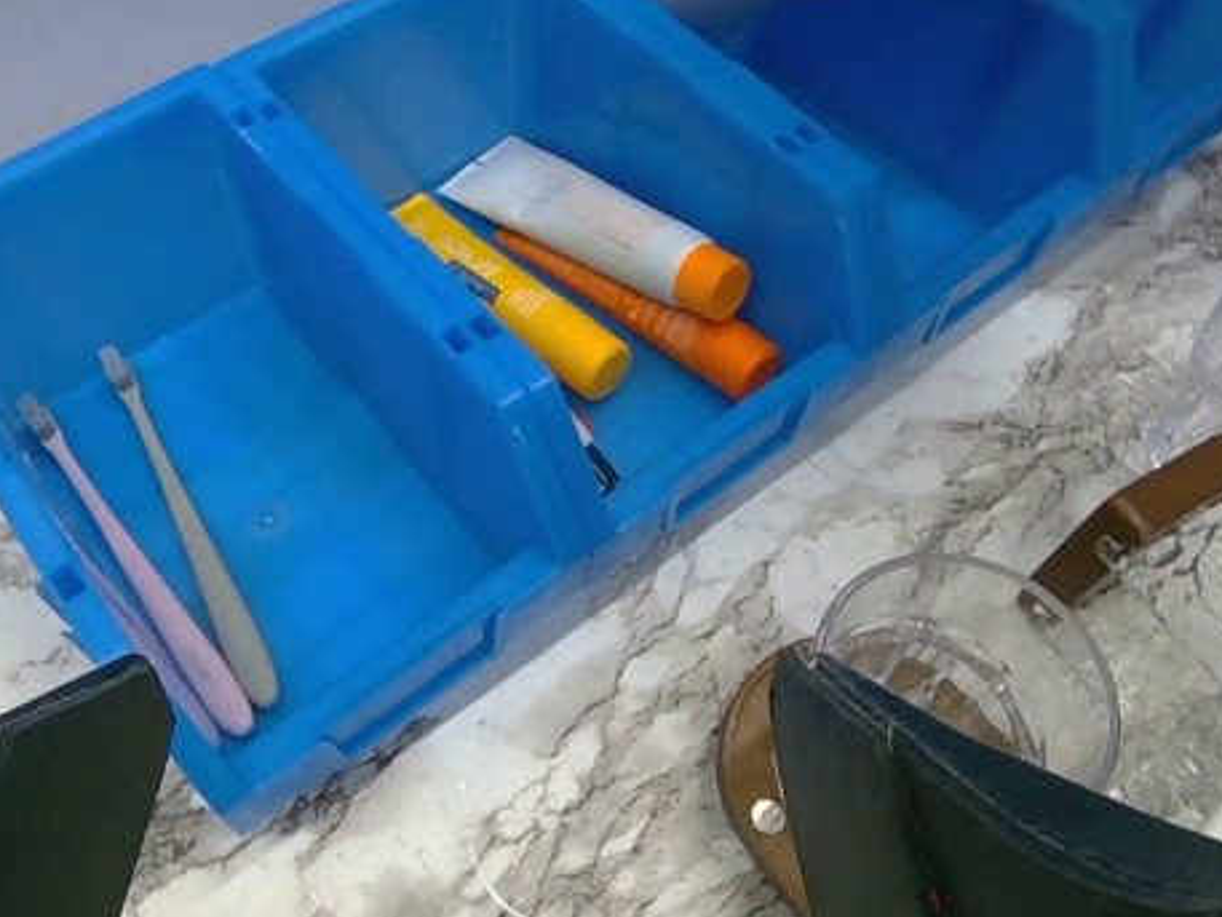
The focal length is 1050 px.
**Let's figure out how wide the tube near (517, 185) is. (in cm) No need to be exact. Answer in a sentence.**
It's about 3 cm across.

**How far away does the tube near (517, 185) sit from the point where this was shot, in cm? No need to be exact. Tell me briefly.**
49 cm from the camera.

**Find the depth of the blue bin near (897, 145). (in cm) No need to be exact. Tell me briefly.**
Estimated at 53 cm.

